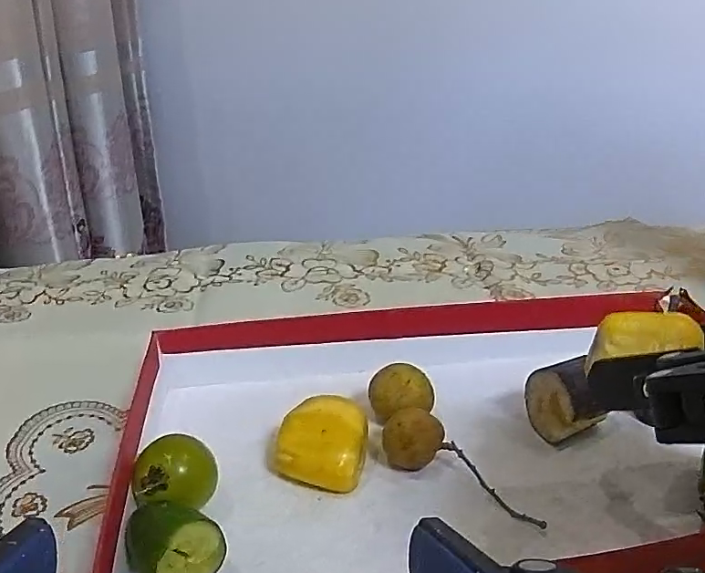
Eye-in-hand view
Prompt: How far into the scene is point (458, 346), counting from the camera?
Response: roughly 37.9 centimetres

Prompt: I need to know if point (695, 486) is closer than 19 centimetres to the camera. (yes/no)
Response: no

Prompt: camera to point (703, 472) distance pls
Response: roughly 26.1 centimetres

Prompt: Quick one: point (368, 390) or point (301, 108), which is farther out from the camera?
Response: point (301, 108)

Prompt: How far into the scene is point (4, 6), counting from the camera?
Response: roughly 72.6 centimetres

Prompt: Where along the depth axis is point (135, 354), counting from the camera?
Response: roughly 39.8 centimetres

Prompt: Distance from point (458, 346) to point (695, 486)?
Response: roughly 15.3 centimetres

